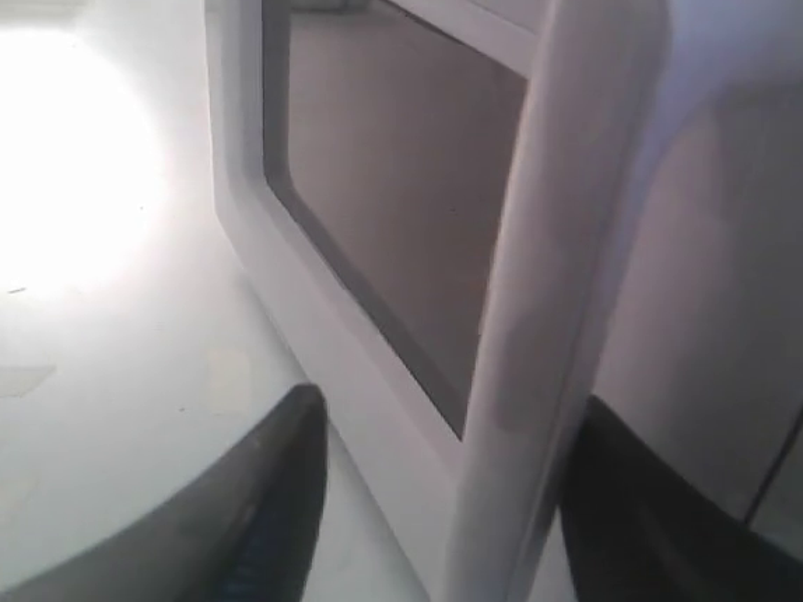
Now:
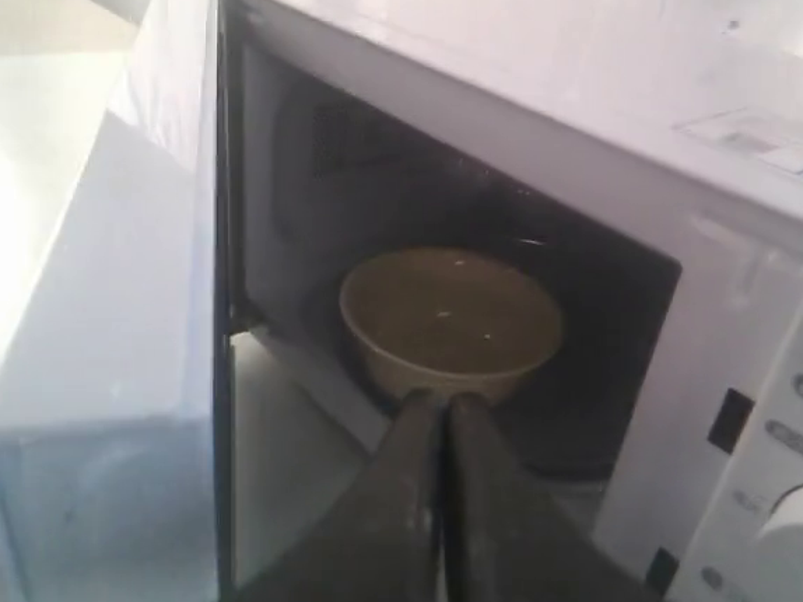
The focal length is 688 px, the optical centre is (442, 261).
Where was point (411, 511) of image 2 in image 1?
on the gripper
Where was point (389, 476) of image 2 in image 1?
on the gripper
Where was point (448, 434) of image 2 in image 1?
on the gripper
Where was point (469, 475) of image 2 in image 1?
on the gripper
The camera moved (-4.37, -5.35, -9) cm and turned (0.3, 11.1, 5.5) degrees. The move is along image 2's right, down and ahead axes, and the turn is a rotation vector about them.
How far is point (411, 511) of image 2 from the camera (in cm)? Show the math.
In image 1: it moves with the camera, so can't triangulate
Estimated depth ≈ 8.0 cm
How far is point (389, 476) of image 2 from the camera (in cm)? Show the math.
In image 1: it moves with the camera, so can't triangulate
Estimated depth ≈ 8.7 cm
